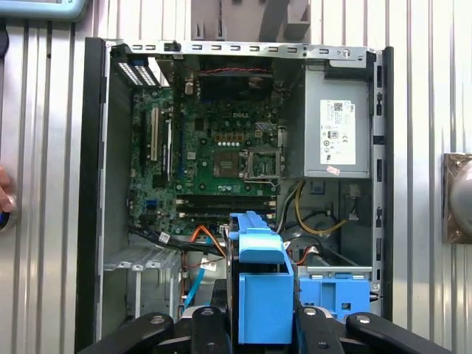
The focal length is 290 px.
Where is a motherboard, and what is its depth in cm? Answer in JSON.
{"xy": [207, 162], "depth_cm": 48.8}
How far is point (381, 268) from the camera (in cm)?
33.8
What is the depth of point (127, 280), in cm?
48.9
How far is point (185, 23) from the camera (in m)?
0.516
